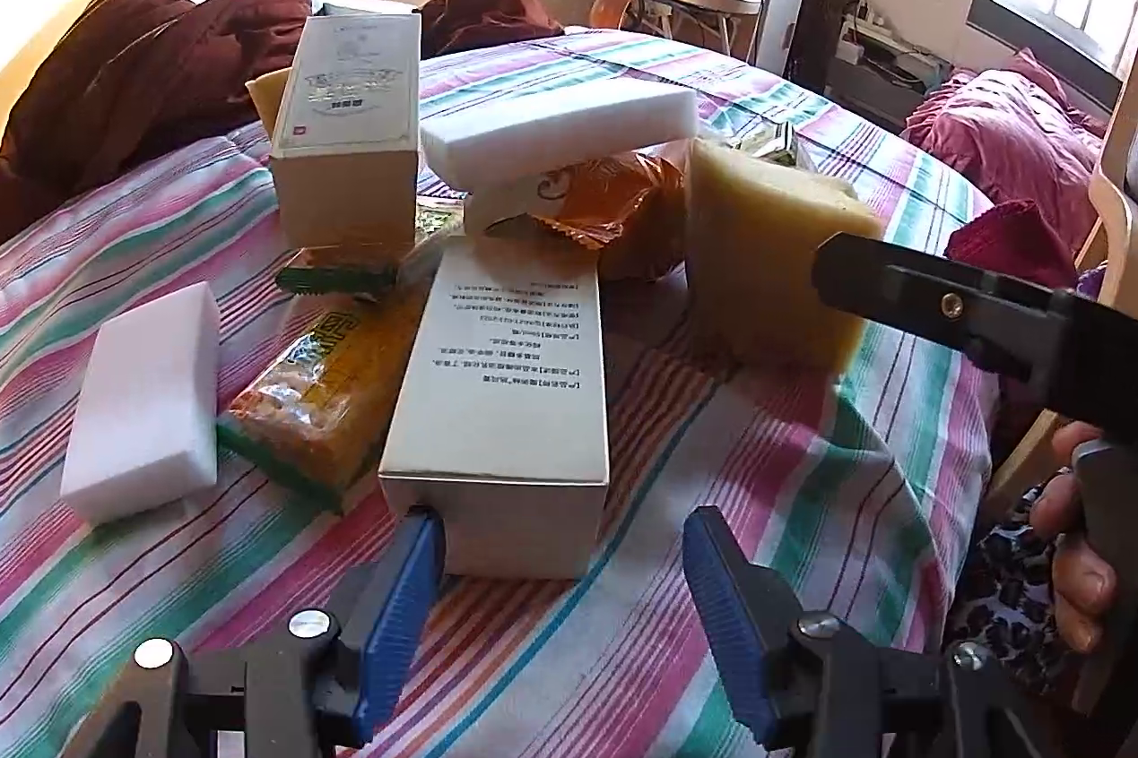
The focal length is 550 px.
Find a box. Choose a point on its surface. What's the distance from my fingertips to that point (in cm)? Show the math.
Where the fingertips would meet: at (561, 513), depth ≈ 13.1 cm
Box: at (496, 441), depth ≈ 12.0 cm
Ahead = object depth - fingertip depth = 12.0 - 13.1 = -1.1 cm
Right of the fingertips ≈ -1.4 cm
Down from the fingertips ≈ -1.9 cm
Total distance = √(ahead² + right² + down²) = √((-1.1)² + (-1.4)² + (-1.9)²) = 2.6 cm
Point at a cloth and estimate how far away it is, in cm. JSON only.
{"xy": [152, 69], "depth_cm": 26.1}
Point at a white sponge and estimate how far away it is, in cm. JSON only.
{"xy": [143, 433], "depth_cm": 14.1}
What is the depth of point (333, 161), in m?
0.158
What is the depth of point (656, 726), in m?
0.117
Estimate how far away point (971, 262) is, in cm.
27.4
